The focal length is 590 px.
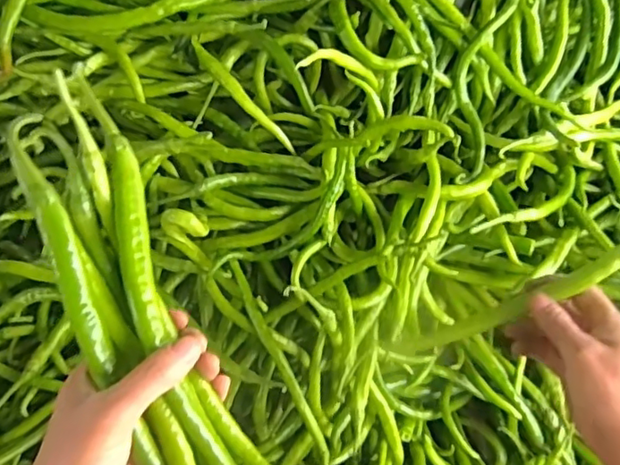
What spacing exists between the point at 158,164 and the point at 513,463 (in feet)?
1.82

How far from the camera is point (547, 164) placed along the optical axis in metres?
0.72

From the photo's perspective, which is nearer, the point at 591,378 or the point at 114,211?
the point at 114,211

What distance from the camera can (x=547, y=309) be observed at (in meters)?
0.43

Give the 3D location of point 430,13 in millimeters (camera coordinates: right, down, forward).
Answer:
(135, -244, 658)

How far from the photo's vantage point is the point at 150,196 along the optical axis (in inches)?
26.74

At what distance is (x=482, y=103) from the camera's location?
0.72 m

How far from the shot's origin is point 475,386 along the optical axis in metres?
0.70

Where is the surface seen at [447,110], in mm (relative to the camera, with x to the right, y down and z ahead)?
(169, -150, 724)

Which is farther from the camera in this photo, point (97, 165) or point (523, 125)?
point (523, 125)

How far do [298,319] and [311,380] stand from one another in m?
0.07

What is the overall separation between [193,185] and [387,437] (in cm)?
36.0

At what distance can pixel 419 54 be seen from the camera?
25.38 inches

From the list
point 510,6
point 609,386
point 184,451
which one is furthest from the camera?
point 510,6

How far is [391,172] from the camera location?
738 mm

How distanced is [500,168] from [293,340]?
1.060ft

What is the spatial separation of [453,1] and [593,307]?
0.41 meters

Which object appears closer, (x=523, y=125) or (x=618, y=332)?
(x=618, y=332)

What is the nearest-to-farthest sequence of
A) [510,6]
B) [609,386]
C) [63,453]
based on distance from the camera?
1. [63,453]
2. [609,386]
3. [510,6]

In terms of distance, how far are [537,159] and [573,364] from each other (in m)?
0.38

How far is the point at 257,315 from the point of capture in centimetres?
63.3

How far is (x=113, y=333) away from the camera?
1.076 ft

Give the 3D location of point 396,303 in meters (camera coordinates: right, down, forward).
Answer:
(0.098, 0.080, 0.665)
